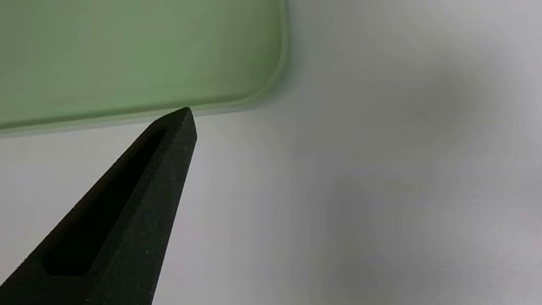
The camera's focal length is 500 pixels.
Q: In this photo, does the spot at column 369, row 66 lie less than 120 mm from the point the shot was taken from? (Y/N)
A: N
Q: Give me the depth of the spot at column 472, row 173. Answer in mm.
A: 244 mm
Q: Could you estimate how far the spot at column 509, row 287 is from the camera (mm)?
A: 241 mm
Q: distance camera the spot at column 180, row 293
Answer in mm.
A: 325 mm
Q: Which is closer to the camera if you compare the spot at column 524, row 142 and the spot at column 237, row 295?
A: the spot at column 524, row 142
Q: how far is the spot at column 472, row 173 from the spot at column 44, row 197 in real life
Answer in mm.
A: 285 mm
